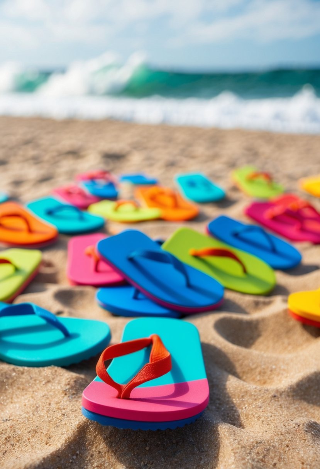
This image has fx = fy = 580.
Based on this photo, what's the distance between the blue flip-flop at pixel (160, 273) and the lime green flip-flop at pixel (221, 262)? 5.4 inches
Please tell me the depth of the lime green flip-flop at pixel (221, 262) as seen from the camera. 38.5 inches
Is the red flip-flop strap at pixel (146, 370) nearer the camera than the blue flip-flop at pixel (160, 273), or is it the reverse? the red flip-flop strap
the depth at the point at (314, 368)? 28.5 inches
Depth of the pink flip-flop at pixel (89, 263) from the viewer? 37.6 inches
